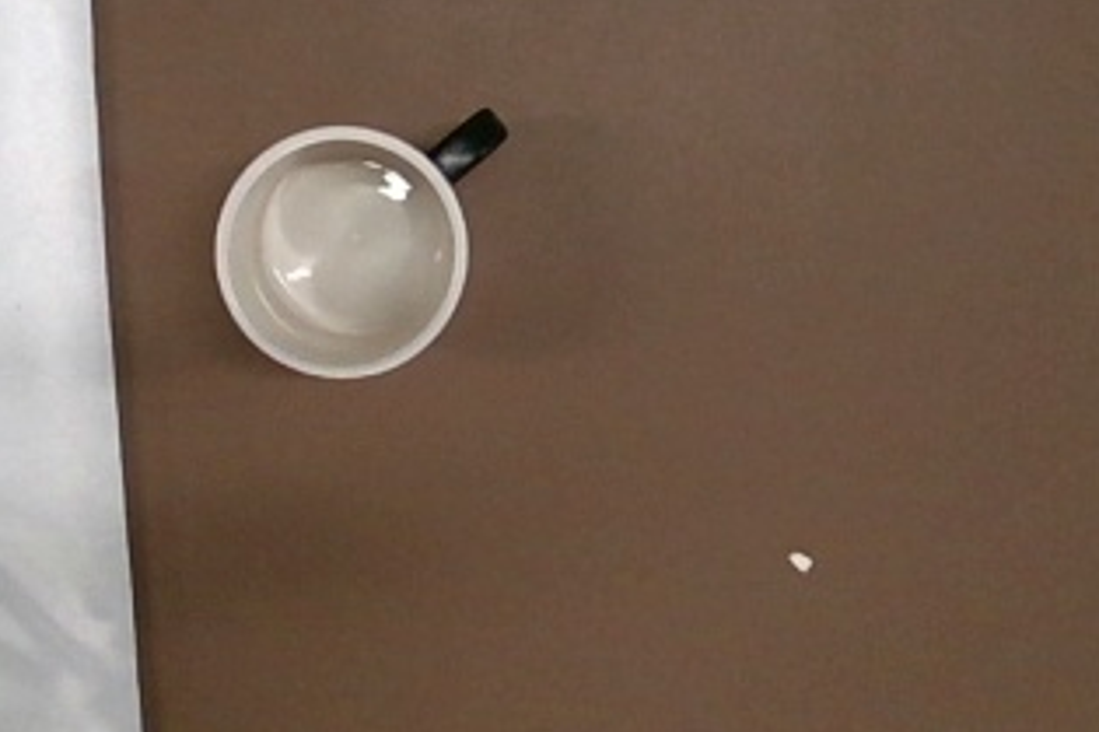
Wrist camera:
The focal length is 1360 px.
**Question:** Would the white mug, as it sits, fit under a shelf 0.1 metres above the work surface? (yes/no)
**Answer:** Yes.

